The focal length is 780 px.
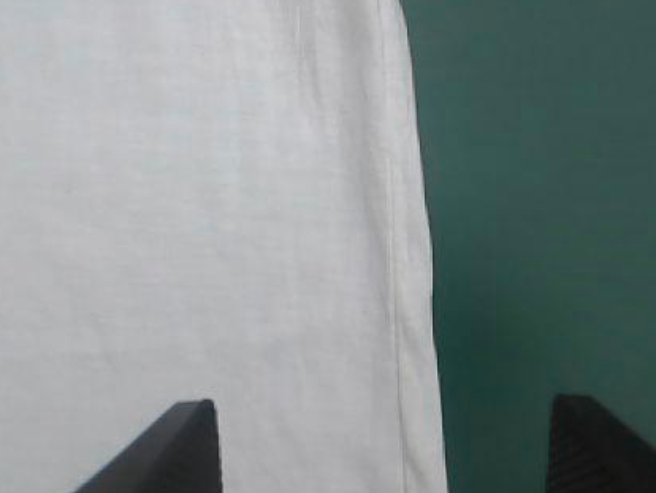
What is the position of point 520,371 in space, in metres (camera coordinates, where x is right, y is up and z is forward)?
(0.065, -0.042, 0.263)

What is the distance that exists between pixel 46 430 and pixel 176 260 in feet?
0.242

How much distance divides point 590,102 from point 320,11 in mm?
97

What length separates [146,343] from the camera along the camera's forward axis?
27.6cm

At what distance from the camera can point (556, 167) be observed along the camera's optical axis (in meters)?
0.263

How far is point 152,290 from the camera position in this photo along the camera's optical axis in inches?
10.89

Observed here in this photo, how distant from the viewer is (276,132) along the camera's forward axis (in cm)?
27.4

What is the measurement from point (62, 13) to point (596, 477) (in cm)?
25.2

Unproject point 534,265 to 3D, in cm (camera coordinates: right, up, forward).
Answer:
(7.0, -0.6, 26.3)

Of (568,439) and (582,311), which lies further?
(582,311)

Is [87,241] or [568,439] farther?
[87,241]

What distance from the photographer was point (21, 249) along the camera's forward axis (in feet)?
0.924

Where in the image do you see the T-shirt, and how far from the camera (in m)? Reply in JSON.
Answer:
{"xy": [118, 160], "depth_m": 0.280}

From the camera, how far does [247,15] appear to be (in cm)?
27.7

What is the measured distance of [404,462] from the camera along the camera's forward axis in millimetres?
265

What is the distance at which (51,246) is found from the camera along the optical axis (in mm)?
281

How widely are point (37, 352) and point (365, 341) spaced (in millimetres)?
114

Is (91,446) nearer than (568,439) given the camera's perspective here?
No
